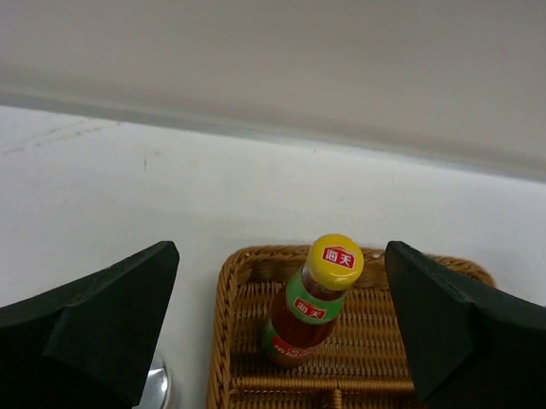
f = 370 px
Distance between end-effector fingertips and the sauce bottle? 10.5 cm away.
